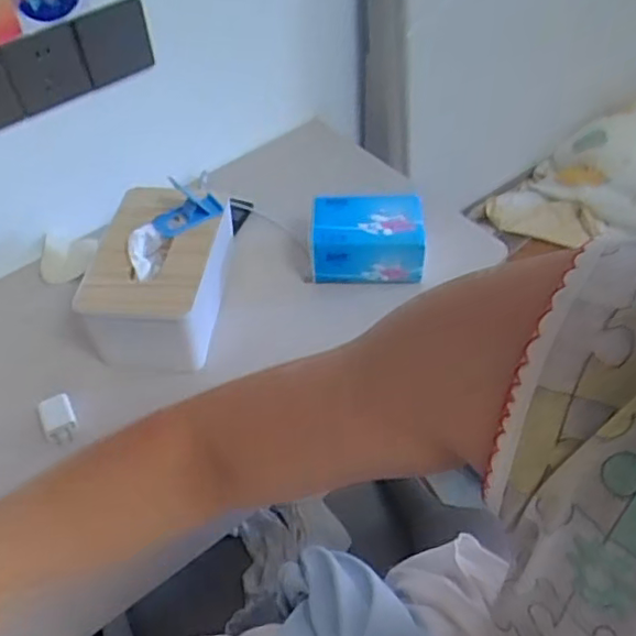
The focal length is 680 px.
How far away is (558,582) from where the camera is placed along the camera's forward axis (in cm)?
26.9

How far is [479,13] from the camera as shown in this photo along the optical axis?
1125 millimetres

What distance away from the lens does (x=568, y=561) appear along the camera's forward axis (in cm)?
26.1

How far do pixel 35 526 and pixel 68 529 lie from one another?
0.018 meters

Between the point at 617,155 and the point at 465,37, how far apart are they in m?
0.425

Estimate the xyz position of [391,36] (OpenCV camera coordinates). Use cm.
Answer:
(10.9, -41.8, 100.6)

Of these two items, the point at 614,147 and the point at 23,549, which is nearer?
the point at 23,549

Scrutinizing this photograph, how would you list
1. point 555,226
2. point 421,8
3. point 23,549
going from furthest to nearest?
point 555,226 > point 421,8 > point 23,549

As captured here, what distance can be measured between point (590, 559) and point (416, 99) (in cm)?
101.0

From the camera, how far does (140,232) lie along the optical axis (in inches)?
30.37

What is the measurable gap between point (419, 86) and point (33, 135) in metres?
0.628

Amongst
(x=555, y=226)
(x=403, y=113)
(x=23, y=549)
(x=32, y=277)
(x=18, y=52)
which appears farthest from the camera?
(x=555, y=226)

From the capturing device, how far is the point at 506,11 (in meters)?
1.179

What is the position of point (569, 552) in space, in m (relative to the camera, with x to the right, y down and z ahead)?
(0.096, 0.090, 0.259)

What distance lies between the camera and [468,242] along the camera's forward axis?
1061mm

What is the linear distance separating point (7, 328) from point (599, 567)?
75.6cm

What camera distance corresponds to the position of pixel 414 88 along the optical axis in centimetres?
112.3

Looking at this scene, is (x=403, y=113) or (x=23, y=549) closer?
(x=23, y=549)

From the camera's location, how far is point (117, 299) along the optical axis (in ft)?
2.362

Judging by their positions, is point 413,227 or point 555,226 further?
point 555,226

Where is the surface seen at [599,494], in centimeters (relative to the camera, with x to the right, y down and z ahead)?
(10.1, 6.3, 24.2)

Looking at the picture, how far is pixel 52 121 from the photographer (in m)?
0.806

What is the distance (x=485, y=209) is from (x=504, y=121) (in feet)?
0.601
